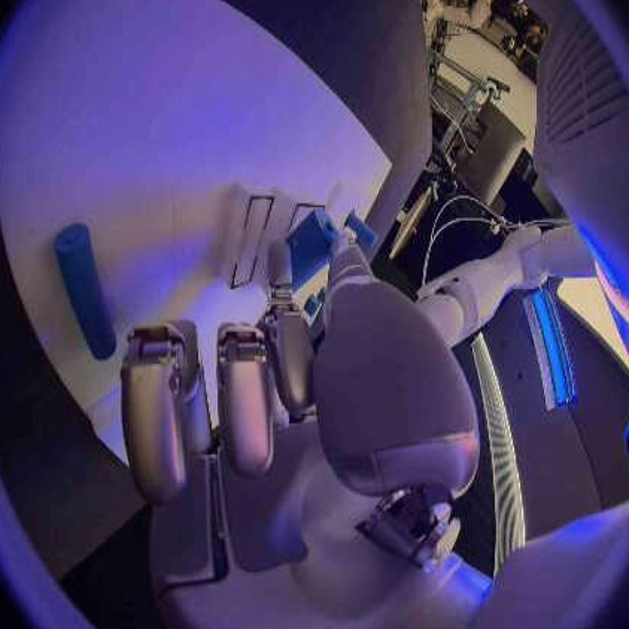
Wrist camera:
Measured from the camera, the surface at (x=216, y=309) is 14.3 cm away.
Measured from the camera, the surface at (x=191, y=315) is 12.2 cm away.
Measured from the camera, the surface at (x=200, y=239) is 9.7 cm away.
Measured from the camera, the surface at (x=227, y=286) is 13.8 cm away.
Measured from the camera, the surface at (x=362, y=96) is 12.4 cm away.
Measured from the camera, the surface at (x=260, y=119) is 8.1 cm away.
